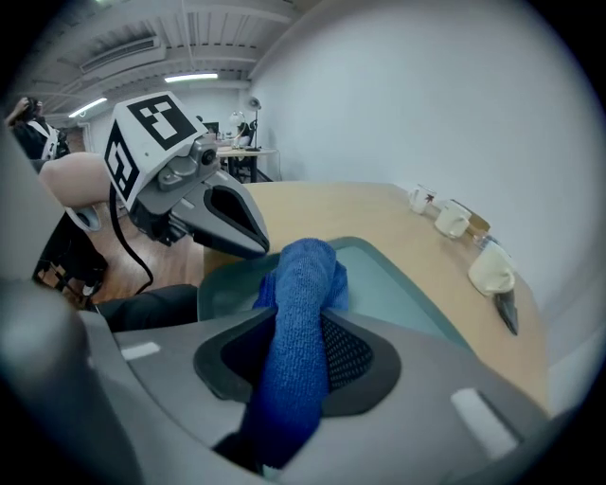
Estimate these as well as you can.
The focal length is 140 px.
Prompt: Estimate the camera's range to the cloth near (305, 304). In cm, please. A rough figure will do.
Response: 9 centimetres

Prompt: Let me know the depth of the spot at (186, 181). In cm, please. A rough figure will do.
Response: 11 centimetres

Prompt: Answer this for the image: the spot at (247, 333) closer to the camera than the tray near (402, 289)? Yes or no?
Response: yes

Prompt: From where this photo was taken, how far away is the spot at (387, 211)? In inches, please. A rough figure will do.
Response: 15 inches

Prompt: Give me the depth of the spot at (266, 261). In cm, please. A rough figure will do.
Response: 17 centimetres

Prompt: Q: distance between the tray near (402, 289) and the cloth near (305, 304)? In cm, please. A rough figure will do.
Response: 16 centimetres

